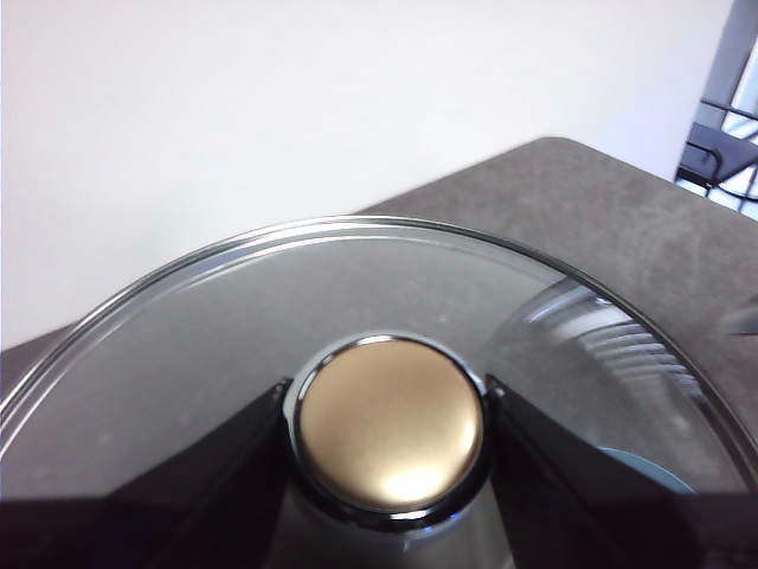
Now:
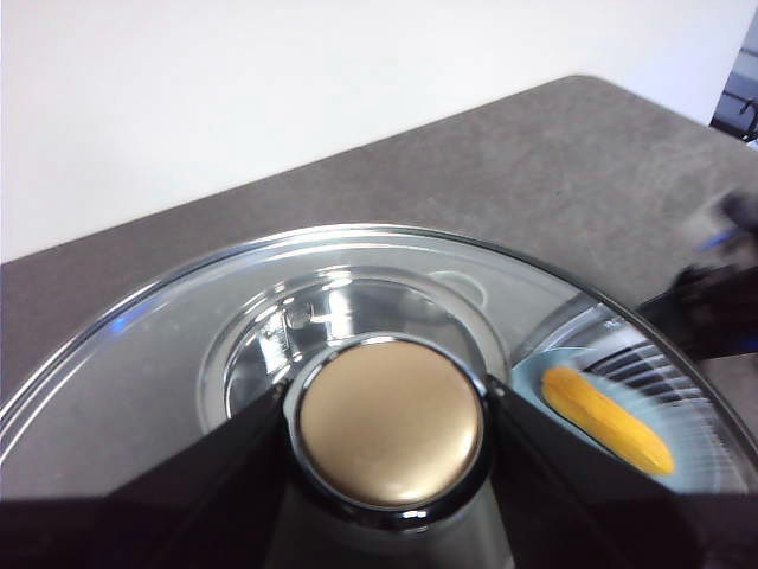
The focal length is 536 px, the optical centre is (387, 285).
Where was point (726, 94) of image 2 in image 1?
[690, 144]
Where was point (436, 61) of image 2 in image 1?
[409, 132]
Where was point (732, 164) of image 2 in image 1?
[713, 228]
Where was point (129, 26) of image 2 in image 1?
[83, 115]
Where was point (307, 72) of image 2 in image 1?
[277, 151]
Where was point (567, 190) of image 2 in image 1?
hidden
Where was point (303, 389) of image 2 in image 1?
moved
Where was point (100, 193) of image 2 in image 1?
[52, 289]
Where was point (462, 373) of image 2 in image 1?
moved
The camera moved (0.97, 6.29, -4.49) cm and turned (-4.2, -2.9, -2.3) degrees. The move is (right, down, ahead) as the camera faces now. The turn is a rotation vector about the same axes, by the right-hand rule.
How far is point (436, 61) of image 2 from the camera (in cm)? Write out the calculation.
In image 1: (409, 132)
Lens distortion: small
Corrected for the turn = (409, 132) rotated by (4.2, 2.9, 2.3) degrees = (444, 89)
Disparity in y = 89 − 61 = 28 px
Pixels from centre = 89 − 285 = -196 px
Depth = (focal length × move down − pixels from centre × move ahead) / disparity = (536 × 6.29 − (-196) × (-4.49)) / 28 = (3371.44 − 880.04) / 28 = 2491.4 / 28 = 89.0 cm
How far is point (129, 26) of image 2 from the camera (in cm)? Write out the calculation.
In image 1: (83, 115)
Lens distortion: small
Corrected for the turn = (83, 115) rotated by (4.2, 2.9, 2.3) degrees = (118, 64)
Disparity in y = 64 − 26 = 38 px
Pixels from centre = 64 − 285 = -221 px
Depth = (focal length × move down − pixels from centre × move ahead) / disparity = (536 × 6.29 − (-221) × (-4.49)) / 38 = (3371.44 − 992.29) / 38 = 2379.15 / 38 = 62.6 cm
